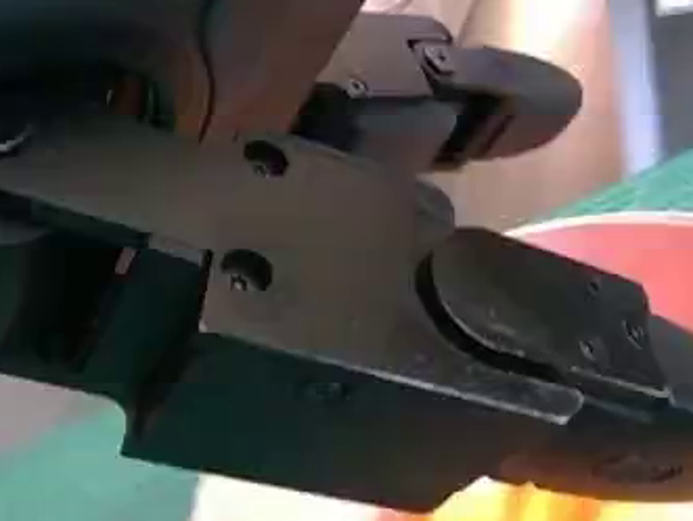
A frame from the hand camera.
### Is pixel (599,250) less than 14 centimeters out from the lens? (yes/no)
no

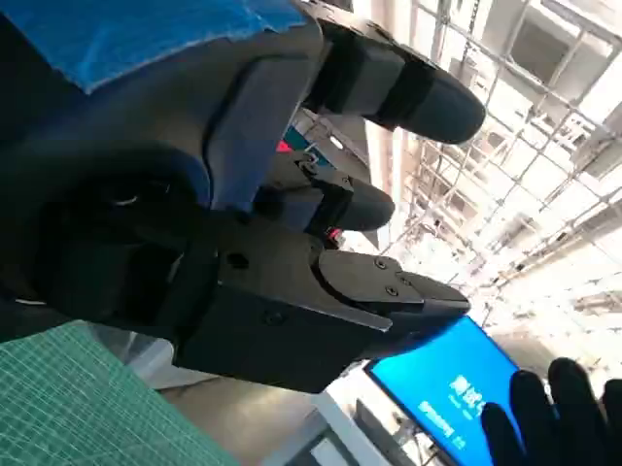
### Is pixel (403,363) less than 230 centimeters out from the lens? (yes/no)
yes

